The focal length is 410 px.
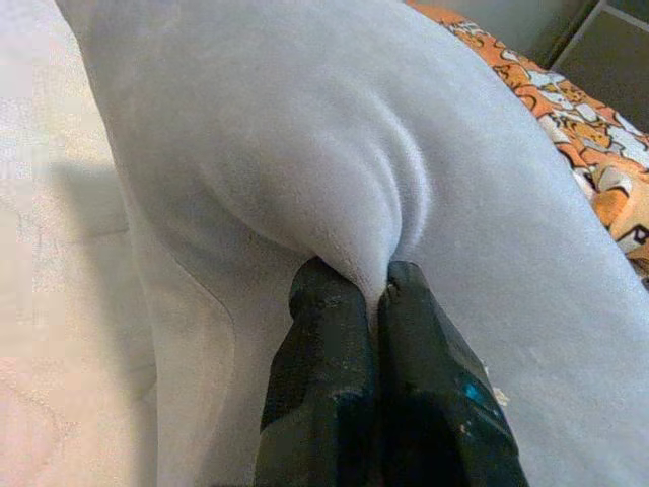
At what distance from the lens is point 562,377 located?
0.319 ft

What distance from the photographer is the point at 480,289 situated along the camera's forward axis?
103mm

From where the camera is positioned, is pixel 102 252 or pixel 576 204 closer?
pixel 576 204

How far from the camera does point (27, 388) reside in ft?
0.715

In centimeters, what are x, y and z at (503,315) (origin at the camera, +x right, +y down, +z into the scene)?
(4.3, 1.7, 10.2)

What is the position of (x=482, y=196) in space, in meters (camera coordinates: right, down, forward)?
(0.041, -0.013, 0.110)

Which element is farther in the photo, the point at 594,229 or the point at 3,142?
the point at 3,142

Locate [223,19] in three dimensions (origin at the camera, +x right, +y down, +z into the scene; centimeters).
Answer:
(-3.0, -6.5, 11.9)

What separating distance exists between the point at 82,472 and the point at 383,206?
0.210 meters

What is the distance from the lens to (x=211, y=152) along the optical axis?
97 mm

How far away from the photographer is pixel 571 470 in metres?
0.085

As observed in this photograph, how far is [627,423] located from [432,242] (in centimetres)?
5.9

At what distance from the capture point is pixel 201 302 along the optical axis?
0.134 metres

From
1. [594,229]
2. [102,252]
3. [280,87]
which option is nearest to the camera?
[280,87]

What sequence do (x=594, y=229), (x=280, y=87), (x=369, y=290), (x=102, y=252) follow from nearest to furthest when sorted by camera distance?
(x=369, y=290), (x=280, y=87), (x=594, y=229), (x=102, y=252)

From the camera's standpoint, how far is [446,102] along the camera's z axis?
0.117m

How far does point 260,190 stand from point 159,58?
0.066 meters

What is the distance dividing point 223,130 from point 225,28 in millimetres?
40

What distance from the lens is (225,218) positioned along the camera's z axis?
0.101 meters

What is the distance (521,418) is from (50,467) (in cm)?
21.7

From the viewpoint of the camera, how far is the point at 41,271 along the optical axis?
0.866ft

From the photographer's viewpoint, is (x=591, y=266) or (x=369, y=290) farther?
(x=591, y=266)
